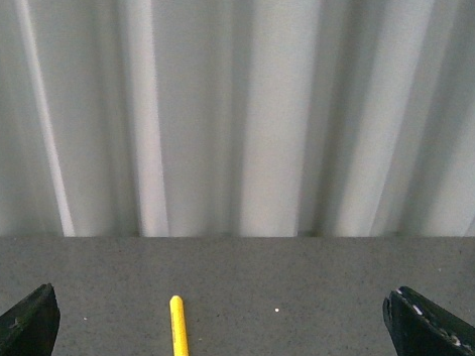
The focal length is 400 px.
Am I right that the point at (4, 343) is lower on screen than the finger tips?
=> Yes.
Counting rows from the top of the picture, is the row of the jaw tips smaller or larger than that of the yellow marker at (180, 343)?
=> Smaller.
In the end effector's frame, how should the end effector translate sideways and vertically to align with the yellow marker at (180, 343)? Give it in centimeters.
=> Left by 1.2 cm, down by 28.2 cm.
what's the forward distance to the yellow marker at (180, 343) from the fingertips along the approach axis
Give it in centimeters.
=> About 23.4 cm.
